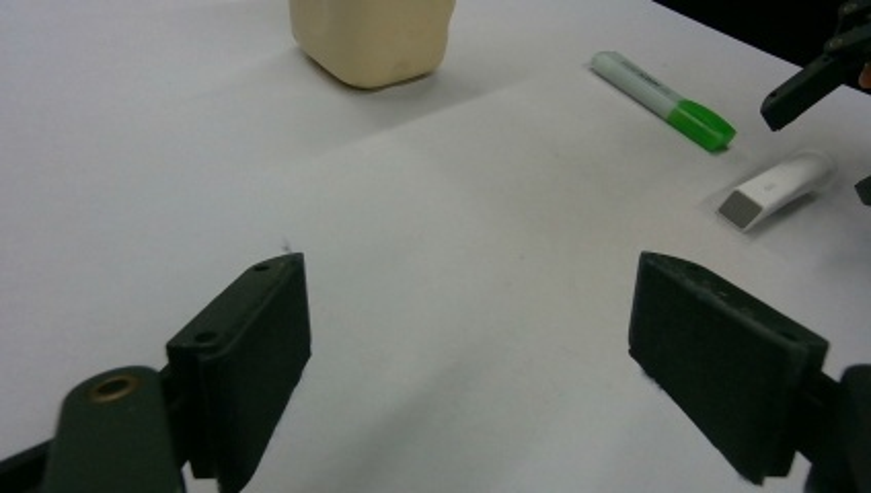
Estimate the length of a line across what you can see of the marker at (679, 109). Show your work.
True size ≈ 11.9 cm
Opposite edges: (599, 53), (727, 143)
Apparent size = √((727 − 599)² + (143 − 53)²) = 156 px
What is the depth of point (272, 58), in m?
0.293
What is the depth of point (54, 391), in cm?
13.6
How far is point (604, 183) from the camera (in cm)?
26.0
